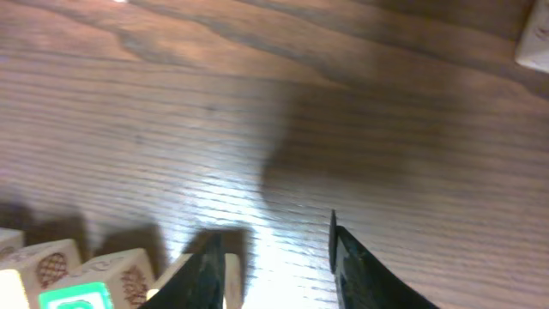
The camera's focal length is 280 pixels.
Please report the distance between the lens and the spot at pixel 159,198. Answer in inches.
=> about 5 inches
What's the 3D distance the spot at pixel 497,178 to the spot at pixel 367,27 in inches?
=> about 3 inches
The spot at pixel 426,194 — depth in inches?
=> about 5 inches
